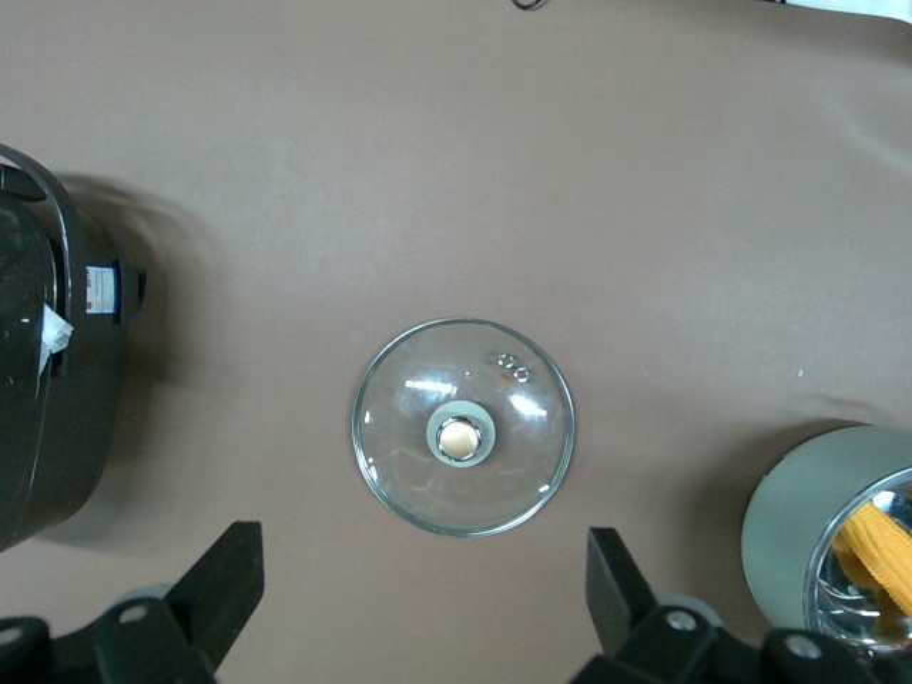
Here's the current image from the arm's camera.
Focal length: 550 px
[INFO] the lid breadth (millimeters): 241
[INFO] the pot z distance from camera (millimeters): 461
[INFO] distance between the pot at (820, 535) and the corn at (882, 547) (millimeters): 107
[INFO] the lid depth (millimeters): 548
